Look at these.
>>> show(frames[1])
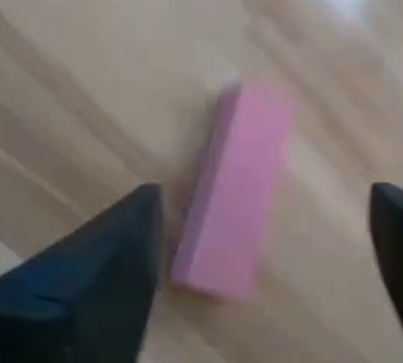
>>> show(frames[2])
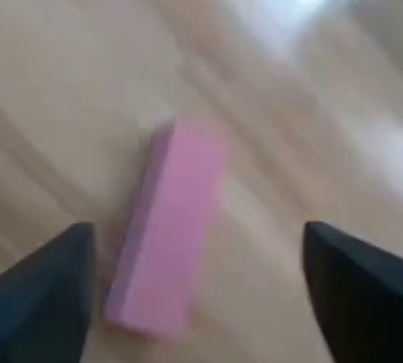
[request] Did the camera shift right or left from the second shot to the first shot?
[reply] left
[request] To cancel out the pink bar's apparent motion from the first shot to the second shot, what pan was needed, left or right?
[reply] left
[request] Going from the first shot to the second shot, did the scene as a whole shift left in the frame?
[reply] yes
